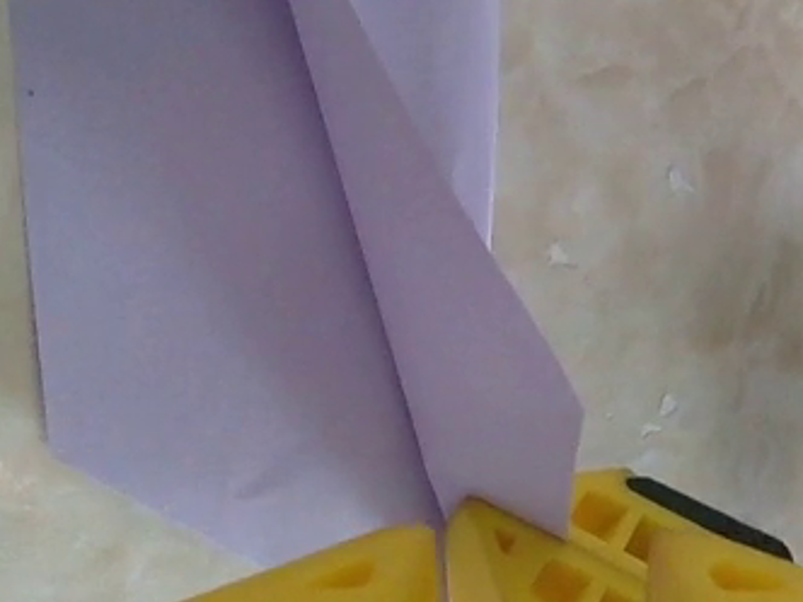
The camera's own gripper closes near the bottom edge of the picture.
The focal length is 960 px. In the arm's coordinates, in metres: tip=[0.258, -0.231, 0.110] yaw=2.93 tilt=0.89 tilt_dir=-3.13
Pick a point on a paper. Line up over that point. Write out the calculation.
Paper: at (291, 346)
Going straight down, the gripper lands at: (84, 332)
Gap right in the picture ≈ 0.039 m
Gap up in the picture ≈ -0.015 m
Picture right, in the arm's axes = (cos(yaw), sin(yaw)) = (cos(2.93), sin(2.93)) = (-0.978, 0.210)
Picture up, in the arm's axes = (-sin(yaw), cos(yaw)) = (-0.210, -0.978)
Move = gap right * picture right + gap up * picture up = 0.039 * (-0.978, 0.210) + (-0.015) * (-0.210, -0.978) = (-0.035, 0.023) m
New position = tip + move = (0.258, -0.231) + (-0.035, 0.023) = (0.223, -0.208) m
Length of the move = sqrt((-0.035)^2 + 0.023^2) = 0.042 m
Lined up to begin with (within 0.02 m)? 0.042 >= 0.02, so no
